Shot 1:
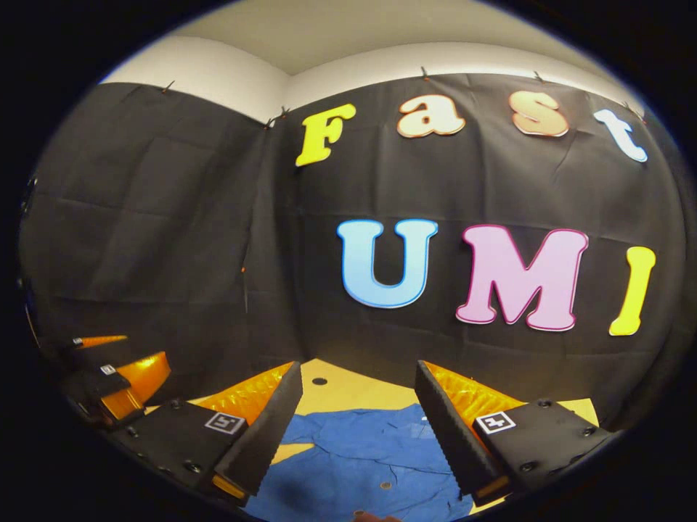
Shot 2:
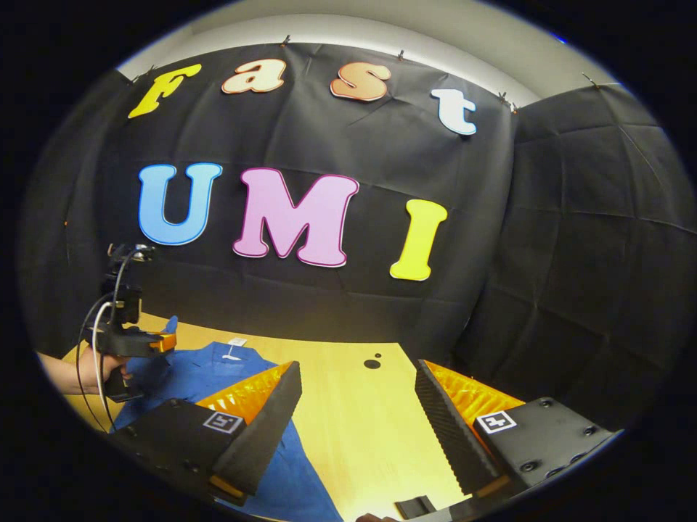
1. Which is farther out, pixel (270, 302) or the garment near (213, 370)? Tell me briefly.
Pixel (270, 302) is farther.
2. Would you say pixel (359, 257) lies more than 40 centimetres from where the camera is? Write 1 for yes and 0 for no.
1
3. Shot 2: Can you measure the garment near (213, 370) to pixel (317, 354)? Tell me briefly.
Close to 33.7 centimetres.
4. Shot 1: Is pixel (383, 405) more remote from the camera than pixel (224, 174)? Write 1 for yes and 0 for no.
0
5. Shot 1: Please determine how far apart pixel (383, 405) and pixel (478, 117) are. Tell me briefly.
105.9 centimetres
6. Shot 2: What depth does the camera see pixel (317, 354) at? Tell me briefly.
It's about 68.7 centimetres away.
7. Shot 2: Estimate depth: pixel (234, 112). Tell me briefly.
Around 54.2 centimetres.
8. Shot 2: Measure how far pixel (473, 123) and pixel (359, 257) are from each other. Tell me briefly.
It comes to 73.8 centimetres.
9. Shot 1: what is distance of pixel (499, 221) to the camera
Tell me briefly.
That's 51.2 centimetres.
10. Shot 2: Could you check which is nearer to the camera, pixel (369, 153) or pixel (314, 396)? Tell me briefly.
The closer one is pixel (314, 396).
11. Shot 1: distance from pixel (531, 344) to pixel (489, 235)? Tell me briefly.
Estimated: 36.7 centimetres.
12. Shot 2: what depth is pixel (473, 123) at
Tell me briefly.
Looks like 63.7 centimetres.
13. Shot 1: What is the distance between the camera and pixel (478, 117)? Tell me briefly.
Roughly 51.3 centimetres.
